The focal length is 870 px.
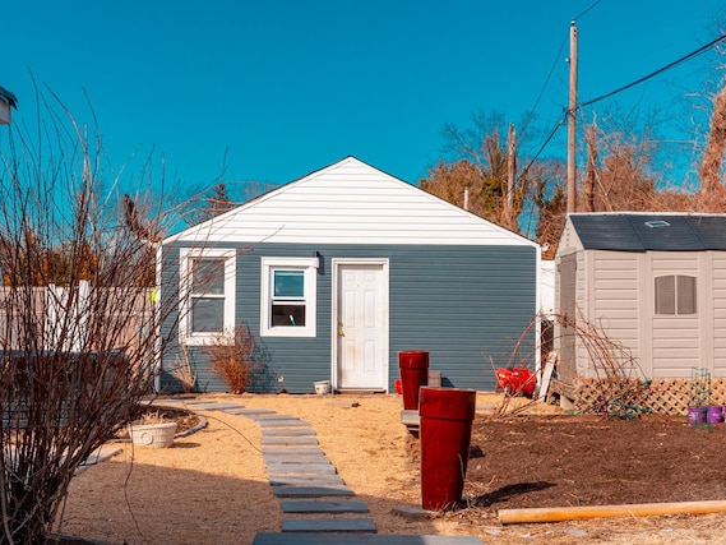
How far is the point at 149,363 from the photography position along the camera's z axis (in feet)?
14.1

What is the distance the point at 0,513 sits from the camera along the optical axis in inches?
155

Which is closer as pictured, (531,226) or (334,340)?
(334,340)

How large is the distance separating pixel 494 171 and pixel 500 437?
81.1 ft

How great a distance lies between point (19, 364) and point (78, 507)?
2.43 m

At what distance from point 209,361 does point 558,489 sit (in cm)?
835

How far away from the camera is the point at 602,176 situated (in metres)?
25.6

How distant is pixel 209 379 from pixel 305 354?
1.59 metres

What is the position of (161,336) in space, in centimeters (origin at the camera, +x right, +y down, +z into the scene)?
(-104, 33, 447)

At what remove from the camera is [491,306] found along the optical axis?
14309 mm

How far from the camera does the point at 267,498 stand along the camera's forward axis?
6613 mm

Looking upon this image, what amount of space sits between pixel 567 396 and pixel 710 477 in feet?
15.3

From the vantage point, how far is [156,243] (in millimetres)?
4388

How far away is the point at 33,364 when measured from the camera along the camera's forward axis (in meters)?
3.97

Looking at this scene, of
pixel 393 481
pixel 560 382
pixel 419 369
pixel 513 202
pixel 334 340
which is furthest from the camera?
pixel 513 202

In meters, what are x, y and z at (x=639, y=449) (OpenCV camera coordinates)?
(2.58, 1.65, 8.06)

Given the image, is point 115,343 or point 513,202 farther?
point 513,202

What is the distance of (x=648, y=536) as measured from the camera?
17.1ft

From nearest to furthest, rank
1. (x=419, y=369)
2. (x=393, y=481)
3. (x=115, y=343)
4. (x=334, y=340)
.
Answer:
(x=115, y=343) → (x=393, y=481) → (x=419, y=369) → (x=334, y=340)

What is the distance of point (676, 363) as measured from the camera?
1101 cm

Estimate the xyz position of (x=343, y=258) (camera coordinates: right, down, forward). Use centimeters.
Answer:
(-31, -23, 1420)

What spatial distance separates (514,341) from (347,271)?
2998 millimetres

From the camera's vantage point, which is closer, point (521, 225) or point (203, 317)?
point (203, 317)
